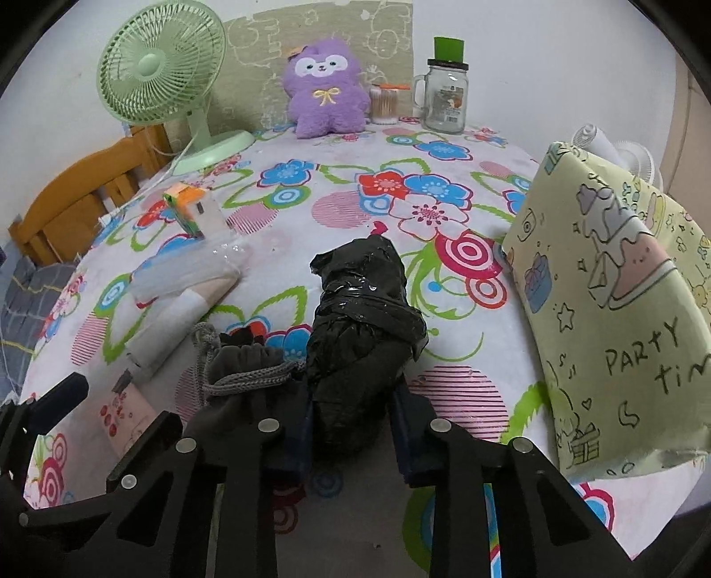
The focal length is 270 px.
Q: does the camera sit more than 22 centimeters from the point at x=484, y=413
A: nope
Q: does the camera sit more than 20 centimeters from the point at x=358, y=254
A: nope
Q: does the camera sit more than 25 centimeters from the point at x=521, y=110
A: yep
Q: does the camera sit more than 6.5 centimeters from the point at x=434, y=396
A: yep
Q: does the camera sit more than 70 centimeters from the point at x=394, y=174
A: nope
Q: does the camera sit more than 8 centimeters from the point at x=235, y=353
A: yep
